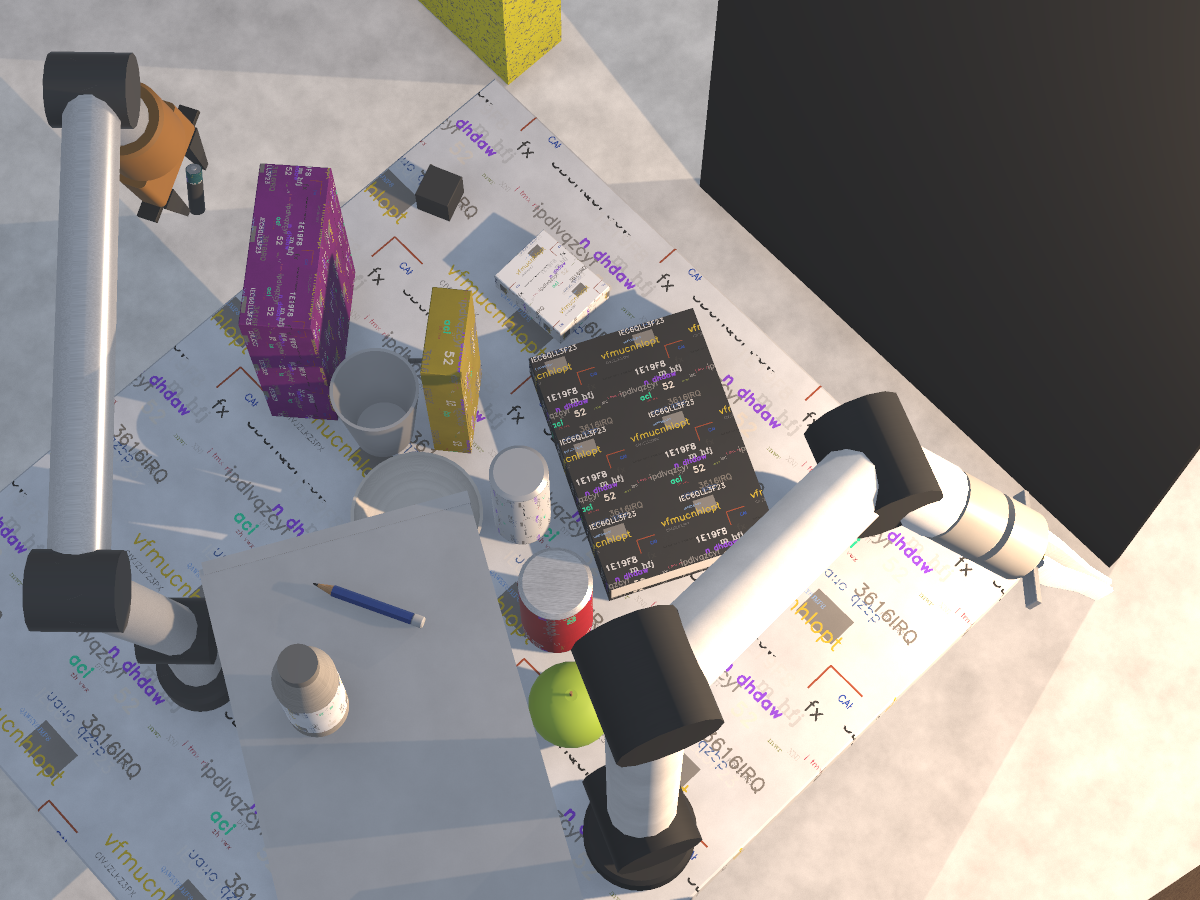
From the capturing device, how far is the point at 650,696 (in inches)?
58.49

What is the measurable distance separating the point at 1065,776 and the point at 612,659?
147.1 cm

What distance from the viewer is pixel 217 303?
3039 mm

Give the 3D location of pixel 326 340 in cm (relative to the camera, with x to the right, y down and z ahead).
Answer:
(-24.6, -9.9, 207.5)

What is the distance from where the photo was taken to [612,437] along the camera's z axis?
7.048 feet

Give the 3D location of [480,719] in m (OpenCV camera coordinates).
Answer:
(-0.094, 0.211, 1.803)

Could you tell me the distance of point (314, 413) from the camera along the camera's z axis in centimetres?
217.5

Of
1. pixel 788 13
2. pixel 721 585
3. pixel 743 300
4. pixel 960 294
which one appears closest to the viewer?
pixel 721 585

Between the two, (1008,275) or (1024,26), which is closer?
(1024,26)

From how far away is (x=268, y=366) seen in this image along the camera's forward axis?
81.43 inches

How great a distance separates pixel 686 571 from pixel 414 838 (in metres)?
0.462

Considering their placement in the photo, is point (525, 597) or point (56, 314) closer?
point (56, 314)

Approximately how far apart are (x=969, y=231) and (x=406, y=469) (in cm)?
76.3

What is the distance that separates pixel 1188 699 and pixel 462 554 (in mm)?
1339

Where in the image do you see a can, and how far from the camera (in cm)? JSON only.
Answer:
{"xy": [520, 494], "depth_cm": 202.4}

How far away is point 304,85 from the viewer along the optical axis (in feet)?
10.332

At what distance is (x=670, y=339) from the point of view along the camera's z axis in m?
2.182

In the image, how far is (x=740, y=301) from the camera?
3.044m
